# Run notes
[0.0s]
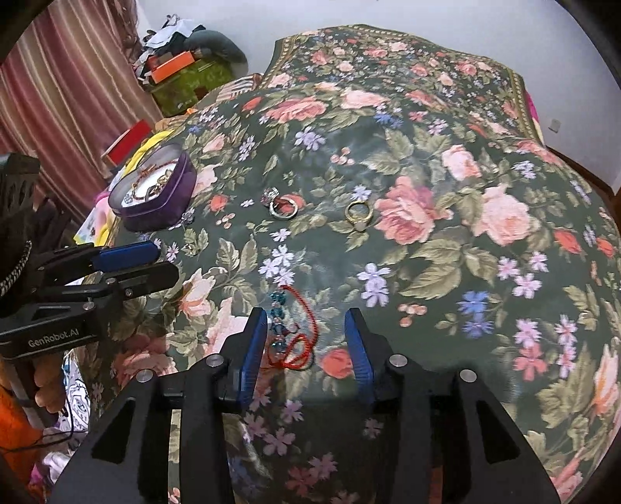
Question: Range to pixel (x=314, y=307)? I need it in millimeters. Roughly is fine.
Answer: About 137 mm

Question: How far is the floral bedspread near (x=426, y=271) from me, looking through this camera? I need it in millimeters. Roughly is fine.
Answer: About 122 mm

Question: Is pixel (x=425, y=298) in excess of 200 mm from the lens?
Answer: No

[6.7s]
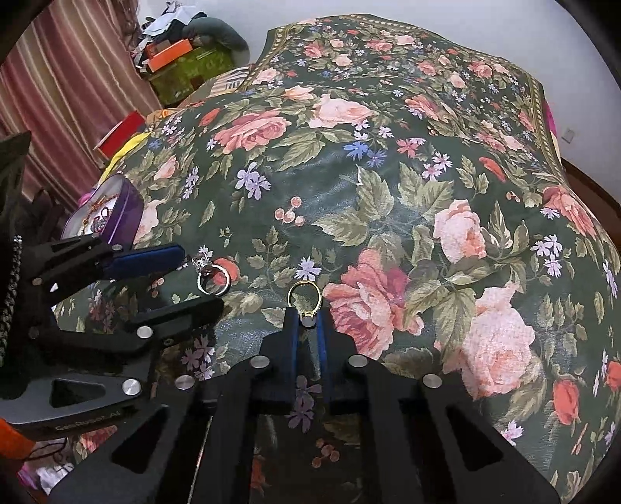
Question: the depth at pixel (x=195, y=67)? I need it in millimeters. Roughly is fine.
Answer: About 1023 mm

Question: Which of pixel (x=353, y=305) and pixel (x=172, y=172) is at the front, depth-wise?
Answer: Pixel (x=353, y=305)

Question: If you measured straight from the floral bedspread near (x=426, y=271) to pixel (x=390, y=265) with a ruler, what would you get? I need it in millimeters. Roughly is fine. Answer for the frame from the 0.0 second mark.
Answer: About 24 mm

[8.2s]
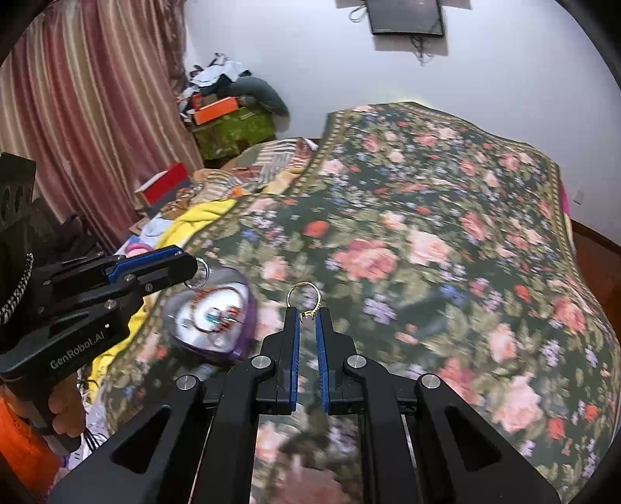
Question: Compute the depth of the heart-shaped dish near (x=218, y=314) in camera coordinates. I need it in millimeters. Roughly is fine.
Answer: About 223 mm

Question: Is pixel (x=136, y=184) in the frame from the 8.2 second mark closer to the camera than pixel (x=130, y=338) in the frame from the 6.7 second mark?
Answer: No

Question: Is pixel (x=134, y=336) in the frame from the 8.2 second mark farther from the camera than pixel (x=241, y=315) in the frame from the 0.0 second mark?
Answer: Yes

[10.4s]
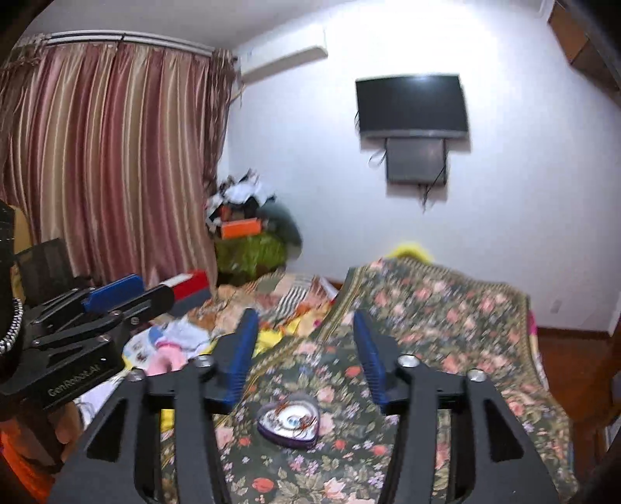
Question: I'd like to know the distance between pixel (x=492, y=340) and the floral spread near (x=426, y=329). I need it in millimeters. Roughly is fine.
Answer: About 253 mm

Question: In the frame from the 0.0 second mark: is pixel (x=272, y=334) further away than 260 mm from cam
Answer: No

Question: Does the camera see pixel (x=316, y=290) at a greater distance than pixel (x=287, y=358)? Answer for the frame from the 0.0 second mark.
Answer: Yes

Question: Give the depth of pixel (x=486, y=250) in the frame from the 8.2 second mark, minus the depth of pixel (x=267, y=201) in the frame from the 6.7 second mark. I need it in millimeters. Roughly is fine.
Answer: 110 mm

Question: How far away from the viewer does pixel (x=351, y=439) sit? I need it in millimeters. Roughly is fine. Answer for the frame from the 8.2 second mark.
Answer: About 147 mm

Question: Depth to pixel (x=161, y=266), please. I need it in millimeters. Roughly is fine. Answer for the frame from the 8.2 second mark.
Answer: About 128 mm

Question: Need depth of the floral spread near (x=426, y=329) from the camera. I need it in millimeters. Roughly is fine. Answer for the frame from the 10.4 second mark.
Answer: About 611 mm

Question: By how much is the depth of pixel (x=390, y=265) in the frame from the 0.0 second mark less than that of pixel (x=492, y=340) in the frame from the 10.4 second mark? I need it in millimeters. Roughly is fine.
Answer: 411 mm

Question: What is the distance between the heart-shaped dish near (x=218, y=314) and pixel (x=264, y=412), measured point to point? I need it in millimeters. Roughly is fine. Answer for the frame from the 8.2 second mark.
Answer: About 173 mm

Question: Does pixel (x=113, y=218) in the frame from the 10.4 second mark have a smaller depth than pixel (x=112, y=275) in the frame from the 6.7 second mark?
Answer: No

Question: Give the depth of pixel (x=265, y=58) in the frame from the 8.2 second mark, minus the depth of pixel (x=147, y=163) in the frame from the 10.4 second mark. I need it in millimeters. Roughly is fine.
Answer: -230 mm

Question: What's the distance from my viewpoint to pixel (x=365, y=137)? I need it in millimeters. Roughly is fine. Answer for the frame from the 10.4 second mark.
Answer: About 1470 mm

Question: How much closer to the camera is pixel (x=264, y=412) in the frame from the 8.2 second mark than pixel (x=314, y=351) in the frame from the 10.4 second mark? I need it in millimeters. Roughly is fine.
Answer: 423 mm

